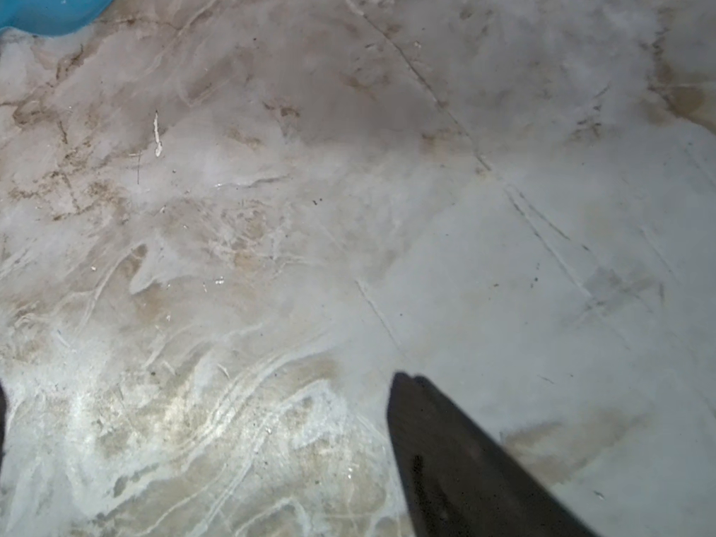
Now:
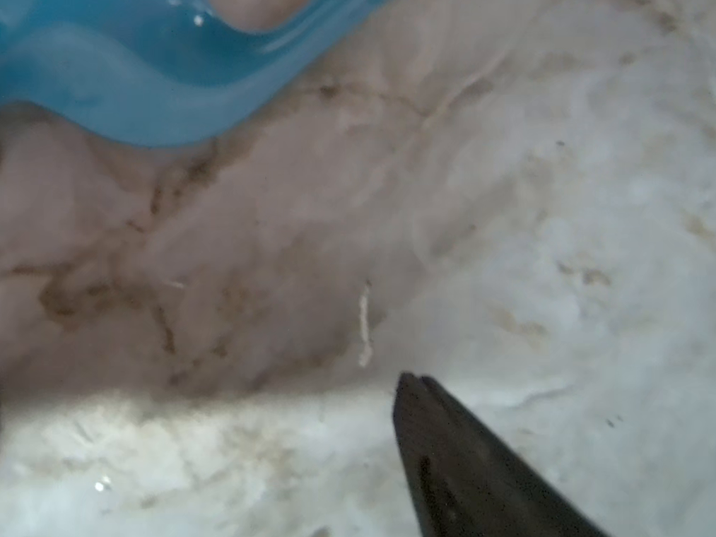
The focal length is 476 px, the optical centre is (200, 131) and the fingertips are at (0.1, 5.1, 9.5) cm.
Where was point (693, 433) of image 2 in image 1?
[380, 215]
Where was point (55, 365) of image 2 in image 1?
[18, 146]
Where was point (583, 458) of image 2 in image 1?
[299, 223]
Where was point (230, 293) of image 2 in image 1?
[90, 116]
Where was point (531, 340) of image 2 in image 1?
[253, 147]
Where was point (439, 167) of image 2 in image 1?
[189, 54]
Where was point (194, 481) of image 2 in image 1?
[77, 209]
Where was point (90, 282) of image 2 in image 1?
[32, 109]
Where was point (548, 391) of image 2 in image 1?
[268, 178]
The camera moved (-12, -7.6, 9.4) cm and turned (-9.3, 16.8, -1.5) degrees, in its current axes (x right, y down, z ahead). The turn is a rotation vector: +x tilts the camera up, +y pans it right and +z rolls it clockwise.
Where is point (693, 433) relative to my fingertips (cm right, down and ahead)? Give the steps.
In image 1: (380, 215)
Lens distortion: small
Without the rotation = (380, 215) rotated by (9.3, -16.8, 1.5) degrees = (230, 136)
Parallax in x = 230 - 693 = -463 px
Pixels from centre = 230 - 200 = 30 px
Depth = (focal length × move right - pixels from centre × move ahead) / parallax = (476 × (-12) - 30 × 9.4) / (-463) = (-5712 - 282) / (-463) = -5994 / (-463) = 12.9 cm
Right of the camera ≈ 13.4 cm
Down from the camera ≈ 7.7 cm
From the fingertips = (right, down, depth) - fingertips = (13.4, 7.7, 12.9) - (0.1, 5.1, 9.5) = (13.3, 2.6, 3.4) cm
Is that point where the fingertips would close? no
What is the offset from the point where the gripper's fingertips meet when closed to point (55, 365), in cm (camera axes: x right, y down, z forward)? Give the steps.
In image 1: (18, 146)
Lens distortion: small
Without the rotation = (18, 146) rotated by (9.3, -16.8, 1.5) degrees = (-171, 56)
Parallax in y = 56 - 365 = -309 px
Pixels from centre = 56 - 131 = -75 px
Depth = (focal length × move down - pixels from centre × move ahead) / parallax = (476 × (-7.6) - (-75) × 9.4) / (-309) = (-3617.6 - (-705)) / (-309) = -2912.6 / (-309) = 9.4 cm
Right of the camera ≈ -2.9 cm
Down from the camera ≈ 4.3 cm
From the fingertips = (right, down, depth) - fingertips = (-2.9, 4.3, 9.4) - (0.1, 5.1, 9.5) = (-3.0, -0.8, -0.1) cm
Is that point where the fingertips would close? maybe
